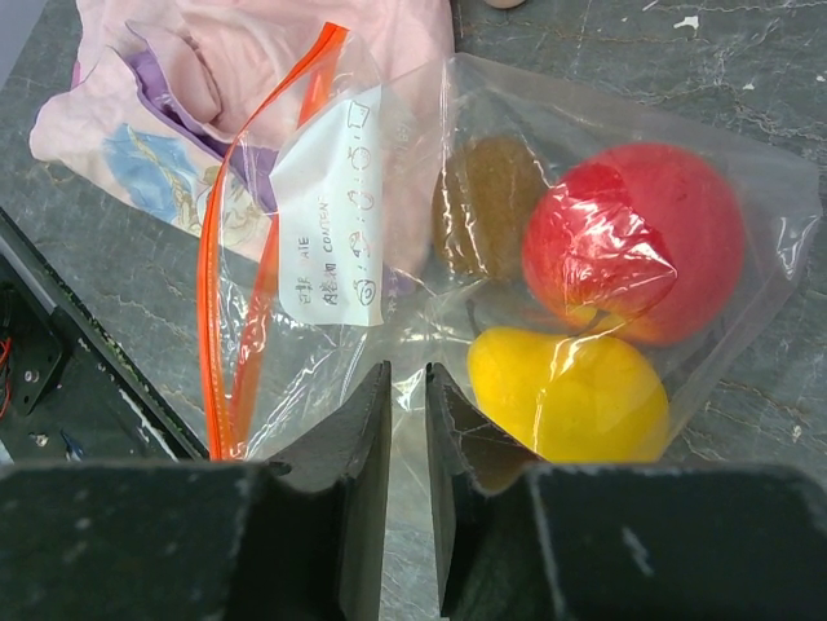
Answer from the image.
Compute the lateral displacement of the red fruit at column 636, row 238 from the center of the fingertips. Report lengths in cm. No need to be exact. Right by 8cm.
Still short of the red fruit at column 636, row 238 after the jaws advance 10cm straight ahead? Return a boolean. False
What is the depth value of the yellow fake pear at column 578, row 397 (cm)? No need to be exact. Approx. 18cm.
If the gripper were to line up with the yellow fake pear at column 578, row 397, would it shift left or right? Right.
